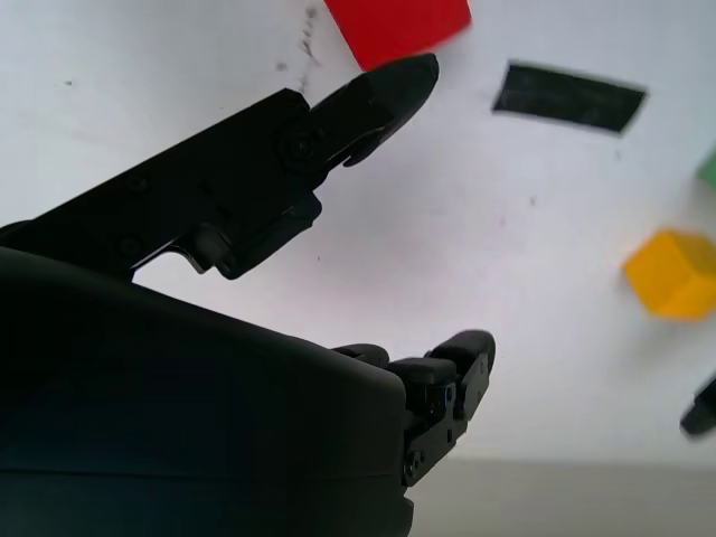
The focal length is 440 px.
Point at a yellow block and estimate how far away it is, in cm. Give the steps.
Location: (671, 273)
Opposite edges: (669, 228), (669, 319)
Apparent size = 319 − 228 = 91 px
True size ≈ 6.7 cm
Distance from the camera = focal length × true size ÷ apparent size = 440 × 6.7 ÷ 91 = 32.4 cm
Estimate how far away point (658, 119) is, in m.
0.255
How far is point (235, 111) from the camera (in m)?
0.245
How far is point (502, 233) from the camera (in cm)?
32.4
